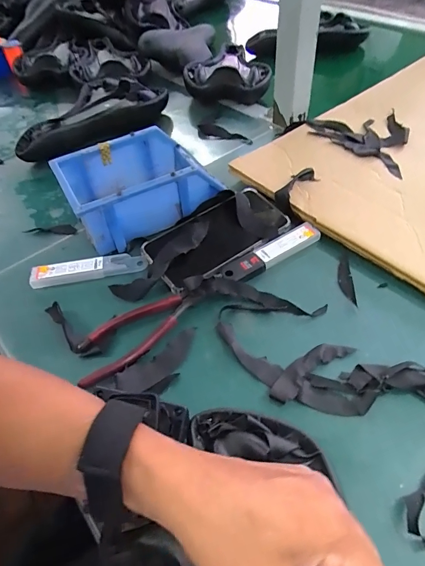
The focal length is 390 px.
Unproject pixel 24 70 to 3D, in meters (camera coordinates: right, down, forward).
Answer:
(-0.388, -0.439, 0.798)

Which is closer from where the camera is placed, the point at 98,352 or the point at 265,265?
the point at 98,352

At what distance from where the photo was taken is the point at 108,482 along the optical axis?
0.196 metres

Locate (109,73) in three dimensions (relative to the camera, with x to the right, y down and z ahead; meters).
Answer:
(-0.190, -0.388, 0.714)

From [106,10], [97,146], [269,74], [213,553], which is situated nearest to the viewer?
[213,553]

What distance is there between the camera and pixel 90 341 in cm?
37.3

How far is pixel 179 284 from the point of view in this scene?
16.20 inches

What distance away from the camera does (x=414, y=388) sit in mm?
321

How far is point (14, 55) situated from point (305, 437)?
0.948 metres

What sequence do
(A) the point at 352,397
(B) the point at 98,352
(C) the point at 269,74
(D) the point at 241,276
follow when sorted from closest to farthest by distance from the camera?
(A) the point at 352,397 < (B) the point at 98,352 < (D) the point at 241,276 < (C) the point at 269,74

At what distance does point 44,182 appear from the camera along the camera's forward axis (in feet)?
1.871

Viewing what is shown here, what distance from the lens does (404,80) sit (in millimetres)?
668

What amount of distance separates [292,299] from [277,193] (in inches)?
6.12

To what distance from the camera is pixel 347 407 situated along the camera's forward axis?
0.322m

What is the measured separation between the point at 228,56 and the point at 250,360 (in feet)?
2.137

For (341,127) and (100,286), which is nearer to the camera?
(100,286)

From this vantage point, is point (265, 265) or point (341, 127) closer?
point (265, 265)

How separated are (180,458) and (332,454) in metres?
0.152

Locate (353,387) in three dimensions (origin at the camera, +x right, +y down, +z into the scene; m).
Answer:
(0.120, 0.090, 0.330)

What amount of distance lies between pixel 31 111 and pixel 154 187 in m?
0.468

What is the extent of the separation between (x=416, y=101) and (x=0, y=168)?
0.680 m

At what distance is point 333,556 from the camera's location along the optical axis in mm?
177

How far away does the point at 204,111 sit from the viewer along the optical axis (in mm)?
713
